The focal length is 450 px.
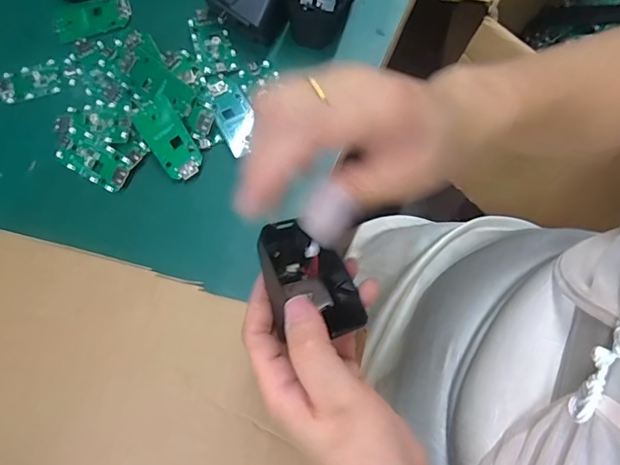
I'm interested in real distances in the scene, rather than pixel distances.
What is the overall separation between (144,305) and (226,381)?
0.260 feet

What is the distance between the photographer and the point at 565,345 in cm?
28.9

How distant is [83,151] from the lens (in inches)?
13.47

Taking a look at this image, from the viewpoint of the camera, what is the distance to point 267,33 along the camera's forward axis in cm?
36.5

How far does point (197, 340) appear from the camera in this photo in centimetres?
30.4

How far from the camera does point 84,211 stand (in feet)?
1.088

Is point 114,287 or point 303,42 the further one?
point 303,42

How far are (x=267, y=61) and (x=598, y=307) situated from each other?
28.8cm

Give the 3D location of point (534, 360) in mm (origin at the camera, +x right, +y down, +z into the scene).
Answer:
(143, 82, 293)

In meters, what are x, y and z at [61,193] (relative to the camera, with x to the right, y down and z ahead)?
(-0.189, -0.030, 0.336)

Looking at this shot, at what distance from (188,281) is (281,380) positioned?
0.126m

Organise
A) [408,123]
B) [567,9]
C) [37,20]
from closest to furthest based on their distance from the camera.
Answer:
[408,123]
[37,20]
[567,9]

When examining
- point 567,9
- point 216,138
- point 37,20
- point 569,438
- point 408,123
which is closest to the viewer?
point 408,123

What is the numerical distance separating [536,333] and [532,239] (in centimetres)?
13.0

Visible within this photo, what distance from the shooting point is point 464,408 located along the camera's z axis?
12.47 inches

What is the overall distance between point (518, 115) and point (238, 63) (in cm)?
22.4

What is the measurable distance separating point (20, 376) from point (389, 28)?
388mm

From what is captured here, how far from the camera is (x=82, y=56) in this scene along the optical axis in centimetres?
37.3

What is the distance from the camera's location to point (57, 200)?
1.096 feet

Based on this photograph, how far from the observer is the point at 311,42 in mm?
374

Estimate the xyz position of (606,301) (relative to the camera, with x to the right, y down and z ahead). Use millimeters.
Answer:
(159, 38, 250)

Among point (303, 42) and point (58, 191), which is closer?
point (58, 191)

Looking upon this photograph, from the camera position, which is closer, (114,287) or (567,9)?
(114,287)
